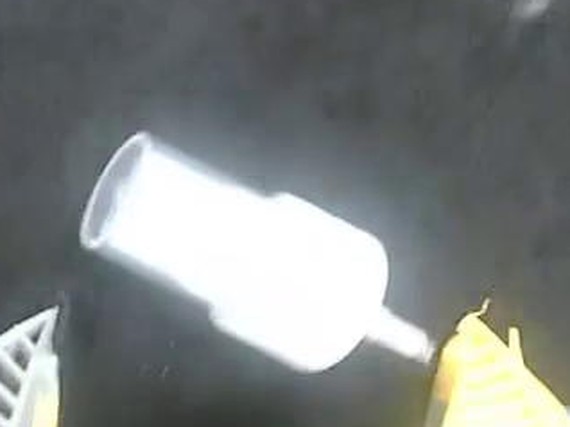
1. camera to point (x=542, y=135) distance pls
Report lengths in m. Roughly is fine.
0.15m
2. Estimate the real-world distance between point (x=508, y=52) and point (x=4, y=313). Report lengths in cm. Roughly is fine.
9cm
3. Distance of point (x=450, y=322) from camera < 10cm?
No
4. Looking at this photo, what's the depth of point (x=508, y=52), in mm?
146mm
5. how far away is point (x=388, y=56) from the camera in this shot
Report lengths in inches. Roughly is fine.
5in
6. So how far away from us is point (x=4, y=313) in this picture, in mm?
120mm
